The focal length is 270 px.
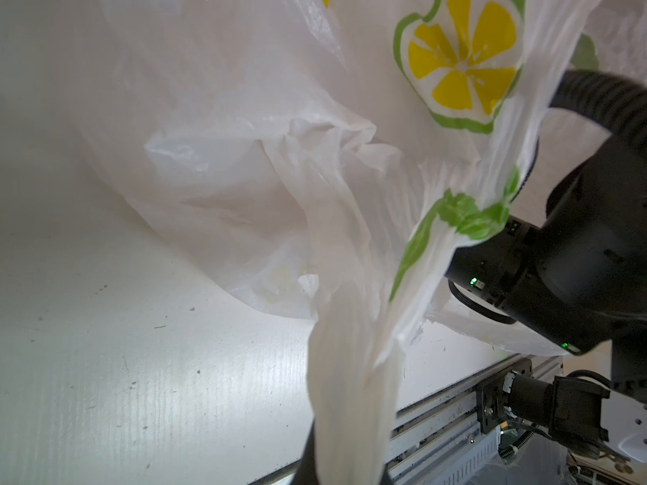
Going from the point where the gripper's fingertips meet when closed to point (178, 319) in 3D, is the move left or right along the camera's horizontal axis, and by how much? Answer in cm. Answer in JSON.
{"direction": "left", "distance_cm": 11.0}

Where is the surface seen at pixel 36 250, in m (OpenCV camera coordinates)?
(-0.165, 0.004, 0.169)

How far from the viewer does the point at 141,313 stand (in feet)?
0.633

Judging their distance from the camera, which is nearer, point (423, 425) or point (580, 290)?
point (580, 290)

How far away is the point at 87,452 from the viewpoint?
175 millimetres

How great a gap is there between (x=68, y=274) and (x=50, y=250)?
0.015m

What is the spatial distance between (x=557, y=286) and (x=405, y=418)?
0.259 m

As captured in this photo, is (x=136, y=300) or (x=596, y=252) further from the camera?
(x=136, y=300)

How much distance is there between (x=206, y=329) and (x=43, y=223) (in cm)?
11.2

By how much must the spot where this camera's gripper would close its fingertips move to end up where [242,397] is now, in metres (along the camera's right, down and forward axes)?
(-0.071, 0.066, 0.130)

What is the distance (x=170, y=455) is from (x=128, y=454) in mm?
25

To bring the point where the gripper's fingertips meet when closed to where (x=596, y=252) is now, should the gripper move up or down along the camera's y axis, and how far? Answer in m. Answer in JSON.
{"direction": "up", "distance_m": 0.047}

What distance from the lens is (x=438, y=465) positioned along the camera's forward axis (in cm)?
34.4

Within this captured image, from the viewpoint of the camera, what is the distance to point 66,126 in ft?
0.584

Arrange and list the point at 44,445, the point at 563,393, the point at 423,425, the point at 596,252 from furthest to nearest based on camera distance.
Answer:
the point at 563,393, the point at 423,425, the point at 44,445, the point at 596,252

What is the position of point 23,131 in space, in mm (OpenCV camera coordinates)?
(-171, -60, 169)

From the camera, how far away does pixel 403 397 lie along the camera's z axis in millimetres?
322

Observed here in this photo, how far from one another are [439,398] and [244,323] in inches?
11.50

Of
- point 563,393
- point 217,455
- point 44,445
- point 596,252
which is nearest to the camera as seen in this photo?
point 596,252

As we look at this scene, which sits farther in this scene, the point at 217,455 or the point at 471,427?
the point at 471,427

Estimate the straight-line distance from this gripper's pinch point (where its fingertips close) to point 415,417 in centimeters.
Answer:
30.3

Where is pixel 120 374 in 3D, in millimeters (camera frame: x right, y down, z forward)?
(-130, 80, 186)

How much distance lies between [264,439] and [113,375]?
123 millimetres

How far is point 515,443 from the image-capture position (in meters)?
0.450

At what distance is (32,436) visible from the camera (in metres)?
0.164

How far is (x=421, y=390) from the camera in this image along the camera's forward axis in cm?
33.9

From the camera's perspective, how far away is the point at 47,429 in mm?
167
